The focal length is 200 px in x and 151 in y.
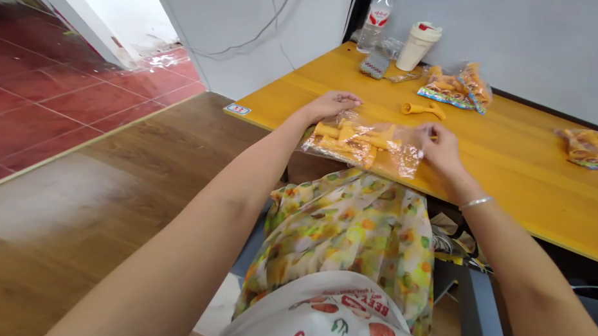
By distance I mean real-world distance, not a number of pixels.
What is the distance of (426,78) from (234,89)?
1.207m

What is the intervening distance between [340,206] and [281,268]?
0.201 meters

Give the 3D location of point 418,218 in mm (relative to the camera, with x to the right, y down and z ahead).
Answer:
(284, 161, 453)

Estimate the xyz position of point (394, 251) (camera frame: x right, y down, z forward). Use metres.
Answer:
(0.190, 0.221, 0.394)

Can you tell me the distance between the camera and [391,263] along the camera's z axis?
0.371 metres

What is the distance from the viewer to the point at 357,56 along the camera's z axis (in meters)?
0.581

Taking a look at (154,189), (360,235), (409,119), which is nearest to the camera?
(360,235)

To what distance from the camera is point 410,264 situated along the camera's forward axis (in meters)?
0.407

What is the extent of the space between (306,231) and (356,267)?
0.473 feet

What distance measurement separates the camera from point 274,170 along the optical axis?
301 mm

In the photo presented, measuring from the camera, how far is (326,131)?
359 mm

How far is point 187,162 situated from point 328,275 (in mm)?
1043

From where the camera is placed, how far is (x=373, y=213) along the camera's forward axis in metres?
0.432

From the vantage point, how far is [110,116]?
149.8 centimetres

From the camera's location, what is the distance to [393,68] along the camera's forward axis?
57.0 centimetres

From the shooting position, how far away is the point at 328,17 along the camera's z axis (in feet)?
2.099

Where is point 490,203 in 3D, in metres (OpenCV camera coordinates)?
(0.280, 0.073, 0.253)

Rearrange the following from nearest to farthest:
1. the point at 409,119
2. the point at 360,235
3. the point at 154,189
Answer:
the point at 360,235 < the point at 409,119 < the point at 154,189

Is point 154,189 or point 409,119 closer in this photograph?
point 409,119

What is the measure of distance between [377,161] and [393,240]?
22.6 cm

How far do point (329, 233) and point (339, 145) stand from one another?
0.852 feet
